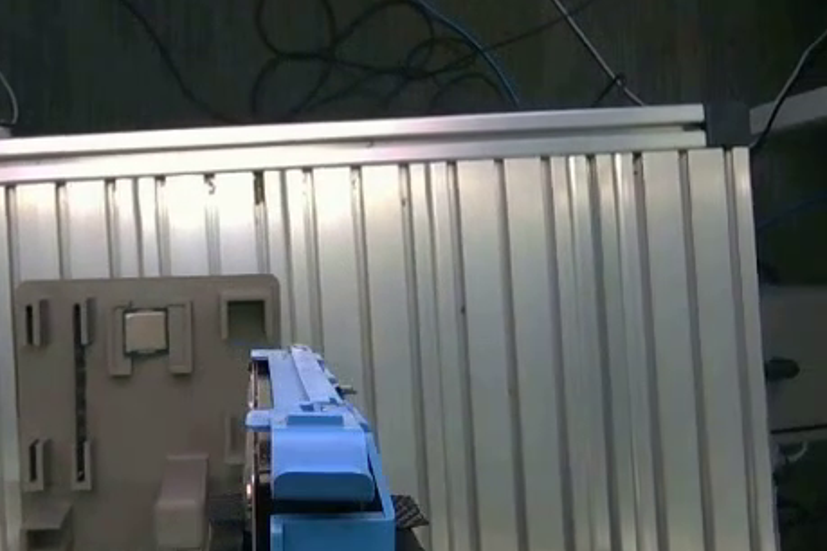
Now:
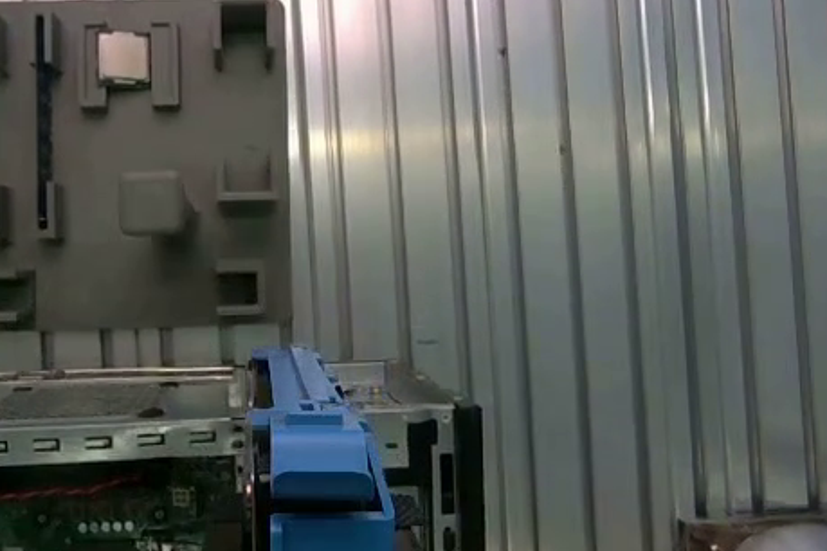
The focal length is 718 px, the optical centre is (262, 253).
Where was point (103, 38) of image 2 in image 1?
[129, 317]
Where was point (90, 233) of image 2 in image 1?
[120, 478]
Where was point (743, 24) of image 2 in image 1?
[661, 284]
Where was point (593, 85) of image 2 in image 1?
[537, 339]
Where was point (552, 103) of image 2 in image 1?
[503, 355]
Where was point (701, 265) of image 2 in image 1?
[627, 487]
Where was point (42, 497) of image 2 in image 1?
out of view
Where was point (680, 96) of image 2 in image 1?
[609, 346]
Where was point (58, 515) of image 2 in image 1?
out of view
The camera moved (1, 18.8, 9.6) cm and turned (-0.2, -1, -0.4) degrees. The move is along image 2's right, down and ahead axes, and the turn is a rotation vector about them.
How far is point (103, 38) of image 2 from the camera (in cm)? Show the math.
Match in image 1: (129, 317)
Lens distortion: small
With the camera's turn undone = (129, 317) rotated by (0.2, 1, 0.4) degrees = (142, 313)
Shift in y = 313 - 38 = 275 px
Pixels from centre = 313 - 253 = 60 px
Depth = (focal length × move down - pixels from centre × move ahead) / shift = (718 × 18.8 - 60 × 9.6) / 275 = (13498.4 - 576) / 275 = 12922.4 / 275 = 47.0 cm
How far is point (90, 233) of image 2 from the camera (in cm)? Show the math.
Match in image 1: (120, 478)
Lens distortion: small
With the camera's turn undone = (120, 478) rotated by (0.2, 1, 0.4) degrees = (132, 474)
Shift in y = 474 - 233 = 241 px
Pixels from centre = 474 - 253 = 221 px
Depth = (focal length × move down - pixels from centre × move ahead) / shift = (718 × 18.8 - 221 × 9.6) / 241 = (13498.4 - 2121.6) / 241 = 11376.8 / 241 = 47.2 cm
